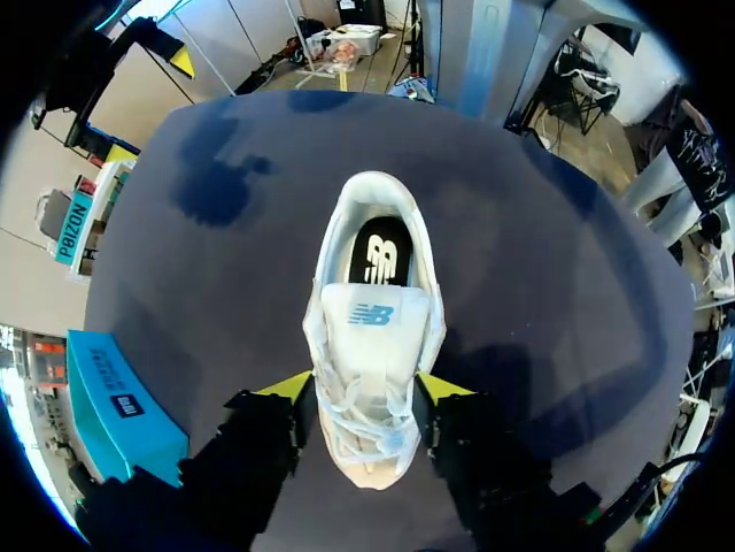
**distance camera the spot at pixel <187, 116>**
41.7 cm

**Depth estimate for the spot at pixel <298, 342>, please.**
26.2 cm

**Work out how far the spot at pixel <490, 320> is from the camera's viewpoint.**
23.8 cm

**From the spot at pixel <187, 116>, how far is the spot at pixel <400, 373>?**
78.0 cm

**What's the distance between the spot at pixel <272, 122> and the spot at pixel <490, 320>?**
45.2 cm

